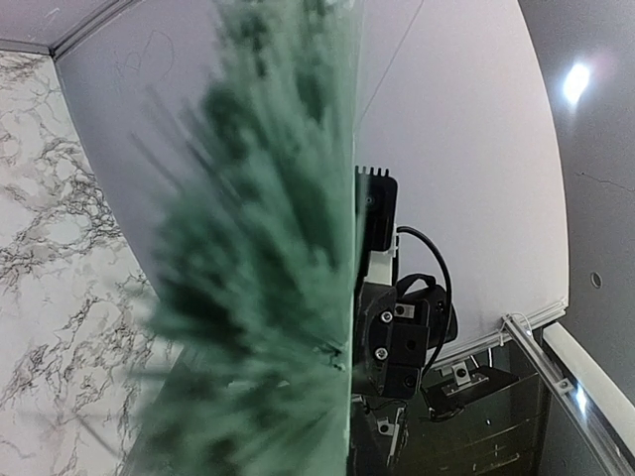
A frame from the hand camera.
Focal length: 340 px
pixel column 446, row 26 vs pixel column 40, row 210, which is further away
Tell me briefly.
Looks like pixel column 446, row 26.
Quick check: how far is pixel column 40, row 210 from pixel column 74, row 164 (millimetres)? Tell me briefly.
My estimate is 147mm.
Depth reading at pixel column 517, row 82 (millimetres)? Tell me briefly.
It's 544mm away.
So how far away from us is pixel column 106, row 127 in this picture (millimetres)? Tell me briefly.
I'd say 577mm.
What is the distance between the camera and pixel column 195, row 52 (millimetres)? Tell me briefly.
Approximately 534mm.
